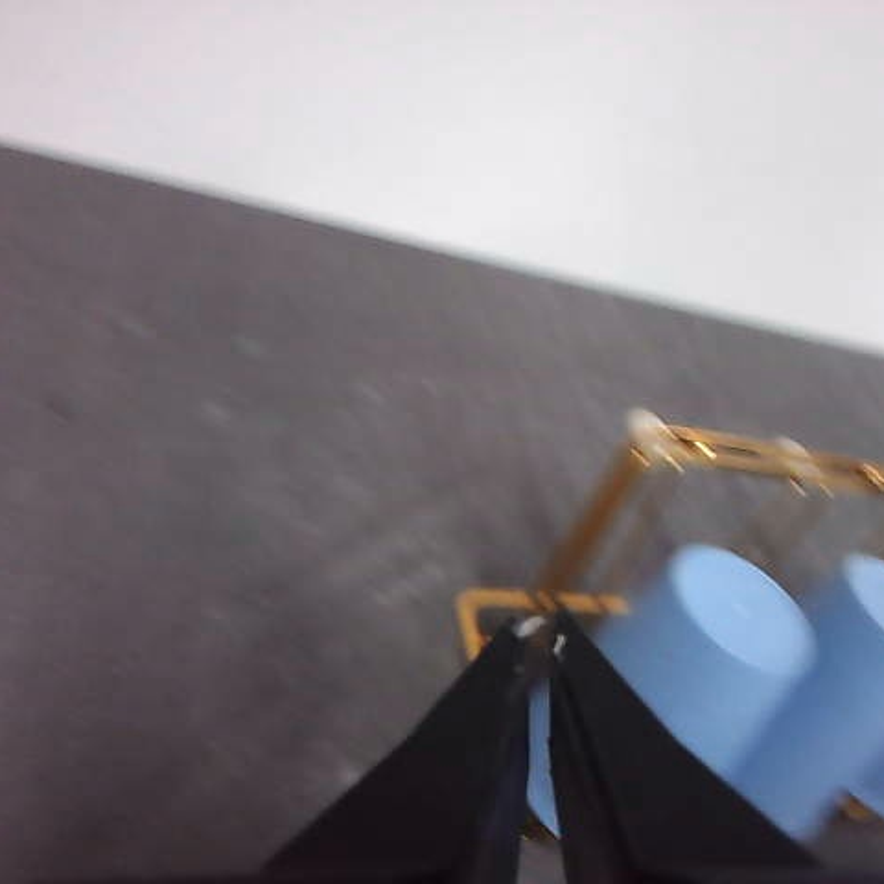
TCP lateral offset to the rack at [820, 466] - right: 0.117 m
the rack at [820, 466] offset from the gripper tips along pointing direction - 0.220 m
